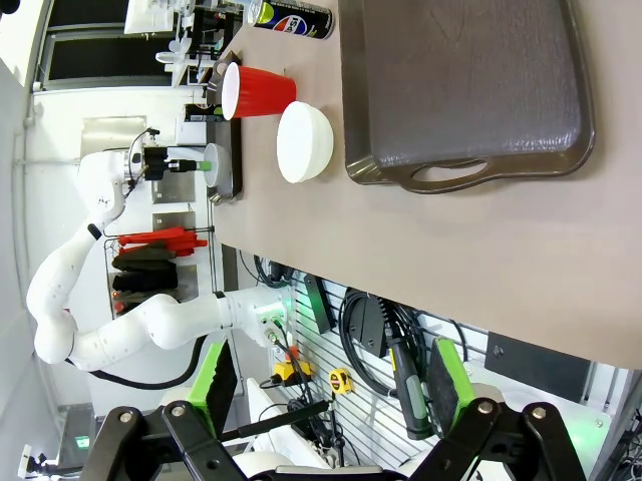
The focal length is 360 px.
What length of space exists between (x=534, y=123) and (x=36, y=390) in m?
4.334

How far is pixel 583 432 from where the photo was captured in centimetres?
31.5

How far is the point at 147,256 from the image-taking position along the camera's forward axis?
3.910m

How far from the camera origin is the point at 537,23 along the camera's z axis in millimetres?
211

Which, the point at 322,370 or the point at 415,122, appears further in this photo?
the point at 322,370

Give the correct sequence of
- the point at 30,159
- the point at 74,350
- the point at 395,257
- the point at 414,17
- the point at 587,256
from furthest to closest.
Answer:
the point at 30,159 > the point at 74,350 > the point at 395,257 > the point at 414,17 > the point at 587,256

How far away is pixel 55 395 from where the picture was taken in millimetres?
3178

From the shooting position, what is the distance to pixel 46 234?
3201mm

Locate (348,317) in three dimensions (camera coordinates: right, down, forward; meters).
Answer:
(0.046, 0.140, 0.732)

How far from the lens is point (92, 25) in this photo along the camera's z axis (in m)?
3.045

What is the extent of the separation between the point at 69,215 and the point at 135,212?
0.815 metres

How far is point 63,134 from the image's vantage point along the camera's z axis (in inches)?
122.92

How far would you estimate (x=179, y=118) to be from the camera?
3.745 meters

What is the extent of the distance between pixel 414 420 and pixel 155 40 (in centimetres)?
453.2

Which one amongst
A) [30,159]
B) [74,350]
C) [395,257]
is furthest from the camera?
[30,159]

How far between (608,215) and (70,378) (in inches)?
183.58

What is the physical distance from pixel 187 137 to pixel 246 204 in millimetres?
3492

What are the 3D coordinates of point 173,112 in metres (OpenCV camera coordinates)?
(-1.739, -1.543, 3.703)

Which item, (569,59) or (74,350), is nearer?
(569,59)

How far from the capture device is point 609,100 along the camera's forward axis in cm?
18.0

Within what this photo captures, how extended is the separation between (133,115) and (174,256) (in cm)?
171.8

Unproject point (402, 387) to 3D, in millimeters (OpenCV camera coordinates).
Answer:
(125, 227, 557)

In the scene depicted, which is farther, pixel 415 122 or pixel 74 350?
pixel 74 350
